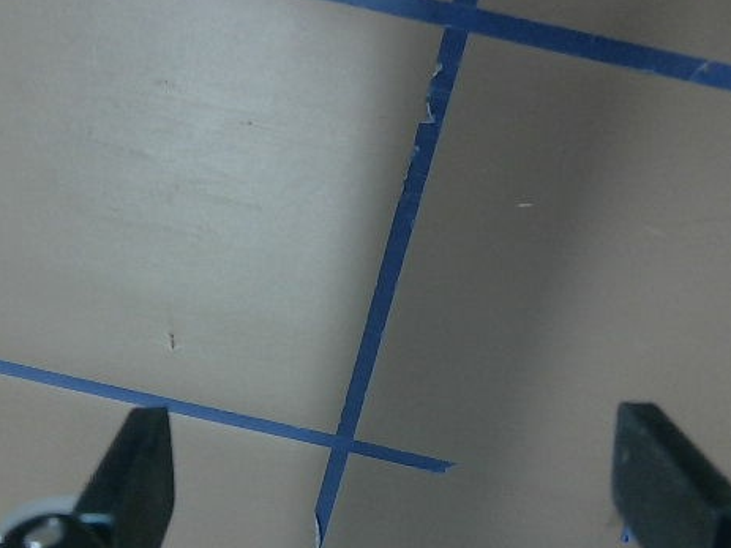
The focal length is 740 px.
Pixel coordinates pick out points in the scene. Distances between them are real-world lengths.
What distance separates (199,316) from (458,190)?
14.7 centimetres

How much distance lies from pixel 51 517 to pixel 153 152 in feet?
0.83

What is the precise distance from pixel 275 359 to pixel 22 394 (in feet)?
0.49

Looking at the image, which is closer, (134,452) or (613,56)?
(134,452)

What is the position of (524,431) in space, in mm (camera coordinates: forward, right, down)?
(400, 84, 84)

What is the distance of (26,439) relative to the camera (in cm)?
43.0

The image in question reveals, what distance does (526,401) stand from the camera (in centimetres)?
38.9

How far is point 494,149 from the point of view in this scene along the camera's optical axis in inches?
12.66

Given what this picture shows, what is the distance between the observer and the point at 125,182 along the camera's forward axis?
341 mm

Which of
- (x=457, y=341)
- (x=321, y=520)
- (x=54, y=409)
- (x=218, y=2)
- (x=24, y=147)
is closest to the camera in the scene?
(x=218, y=2)

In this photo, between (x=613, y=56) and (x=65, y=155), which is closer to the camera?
(x=613, y=56)

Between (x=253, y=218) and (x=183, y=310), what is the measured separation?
67mm

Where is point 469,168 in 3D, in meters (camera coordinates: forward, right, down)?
(0.327, 0.046, -0.047)

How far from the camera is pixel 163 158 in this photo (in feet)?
1.09

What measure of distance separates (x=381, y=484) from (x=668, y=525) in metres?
0.32

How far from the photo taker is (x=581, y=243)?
1.120ft

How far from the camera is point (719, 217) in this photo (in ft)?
1.08

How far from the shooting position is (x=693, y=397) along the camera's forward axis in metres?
0.38

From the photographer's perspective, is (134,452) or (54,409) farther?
(54,409)

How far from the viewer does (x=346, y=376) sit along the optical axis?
390 mm

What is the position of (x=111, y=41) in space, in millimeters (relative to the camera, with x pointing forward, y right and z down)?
(308, -109, -99)

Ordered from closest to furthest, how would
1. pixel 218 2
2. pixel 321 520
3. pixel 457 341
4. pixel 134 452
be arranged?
pixel 134 452 < pixel 218 2 < pixel 457 341 < pixel 321 520

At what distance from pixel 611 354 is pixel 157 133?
24.3cm
